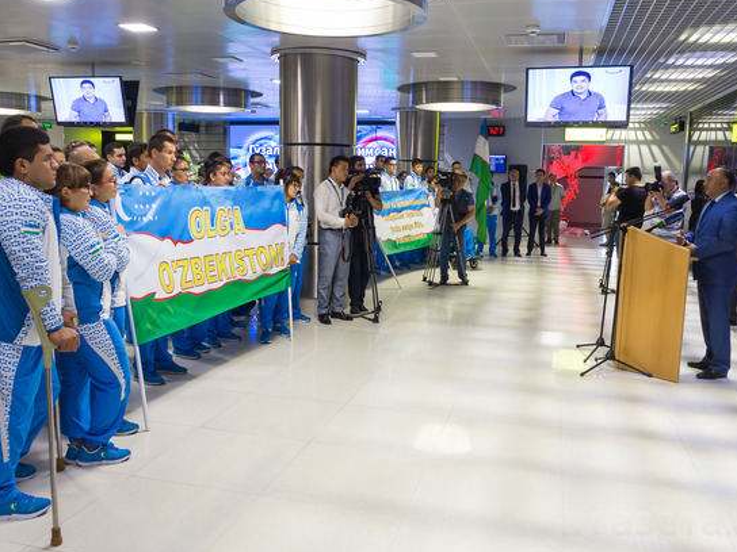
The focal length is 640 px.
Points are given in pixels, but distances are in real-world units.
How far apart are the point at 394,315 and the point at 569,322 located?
1.95 metres

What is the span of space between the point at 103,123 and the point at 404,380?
773 centimetres

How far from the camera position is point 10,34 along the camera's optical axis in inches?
334

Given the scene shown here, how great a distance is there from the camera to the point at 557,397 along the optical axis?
4.65m

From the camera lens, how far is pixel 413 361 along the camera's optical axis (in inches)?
215

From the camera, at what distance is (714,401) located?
4.66 m

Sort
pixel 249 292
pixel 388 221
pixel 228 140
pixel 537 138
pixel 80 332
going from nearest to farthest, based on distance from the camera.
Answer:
1. pixel 80 332
2. pixel 249 292
3. pixel 388 221
4. pixel 537 138
5. pixel 228 140

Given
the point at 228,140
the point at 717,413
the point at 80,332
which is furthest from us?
the point at 228,140

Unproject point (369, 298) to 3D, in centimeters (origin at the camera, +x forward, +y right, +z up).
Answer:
(833, 1, -29)

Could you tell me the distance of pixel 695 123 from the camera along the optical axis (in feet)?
51.3

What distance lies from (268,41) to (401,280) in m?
4.02

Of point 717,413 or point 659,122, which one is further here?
point 659,122

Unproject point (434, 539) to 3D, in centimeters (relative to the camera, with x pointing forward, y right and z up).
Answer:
(274, 28, -112)

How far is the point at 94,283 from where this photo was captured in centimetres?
325

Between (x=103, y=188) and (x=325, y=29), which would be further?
(x=325, y=29)

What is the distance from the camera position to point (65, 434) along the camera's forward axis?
3493mm

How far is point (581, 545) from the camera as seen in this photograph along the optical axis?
8.90ft

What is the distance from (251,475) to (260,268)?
2.53m

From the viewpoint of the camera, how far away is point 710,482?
3.36 meters

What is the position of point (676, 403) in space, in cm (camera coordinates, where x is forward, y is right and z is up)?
(457, 219, -91)

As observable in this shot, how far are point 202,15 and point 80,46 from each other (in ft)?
9.75

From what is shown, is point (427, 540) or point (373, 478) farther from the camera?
point (373, 478)

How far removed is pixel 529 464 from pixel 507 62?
7.79 m
